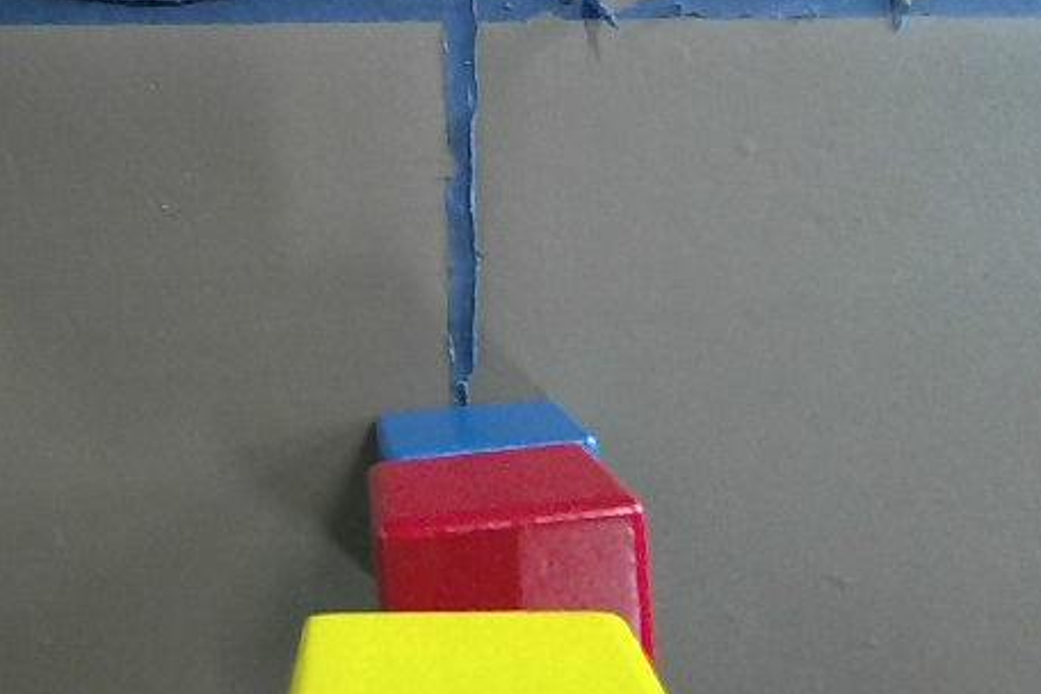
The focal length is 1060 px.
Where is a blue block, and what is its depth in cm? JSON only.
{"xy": [441, 425], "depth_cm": 27.2}
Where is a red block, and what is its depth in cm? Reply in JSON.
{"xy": [539, 528], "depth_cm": 20.5}
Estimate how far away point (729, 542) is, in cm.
29.9
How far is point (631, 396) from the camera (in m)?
0.296
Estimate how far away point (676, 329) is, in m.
0.297
